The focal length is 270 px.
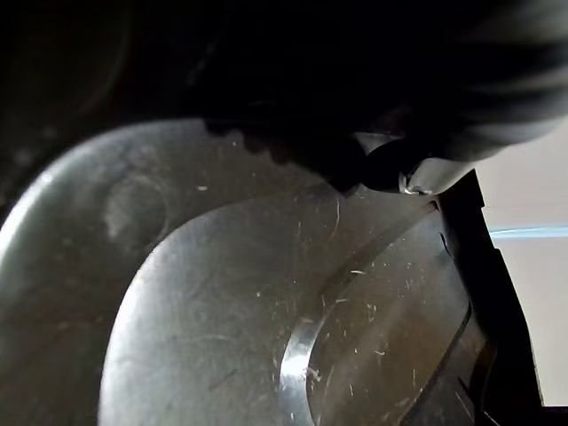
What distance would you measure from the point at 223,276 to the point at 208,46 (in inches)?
2.16

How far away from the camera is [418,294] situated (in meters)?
0.134

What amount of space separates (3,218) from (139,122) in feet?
0.113

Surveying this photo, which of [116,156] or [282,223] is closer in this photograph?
[116,156]

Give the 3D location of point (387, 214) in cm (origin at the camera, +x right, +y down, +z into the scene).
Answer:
(4.6, -0.3, 12.6)

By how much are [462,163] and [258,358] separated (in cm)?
9.4

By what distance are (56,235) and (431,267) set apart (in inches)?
6.23

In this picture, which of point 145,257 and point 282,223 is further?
point 282,223

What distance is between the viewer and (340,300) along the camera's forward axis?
99 mm

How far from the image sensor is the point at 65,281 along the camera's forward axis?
0.055 metres

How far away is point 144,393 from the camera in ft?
0.210

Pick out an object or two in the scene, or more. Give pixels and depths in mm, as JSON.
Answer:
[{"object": "housing", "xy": [267, 320], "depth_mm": 80}]

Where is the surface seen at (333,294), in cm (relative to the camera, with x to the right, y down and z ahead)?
(1.5, 2.7, 9.7)

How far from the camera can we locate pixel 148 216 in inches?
2.64

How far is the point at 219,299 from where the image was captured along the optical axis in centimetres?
7.3

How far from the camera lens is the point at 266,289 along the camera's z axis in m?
0.081

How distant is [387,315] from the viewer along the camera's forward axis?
0.375 ft
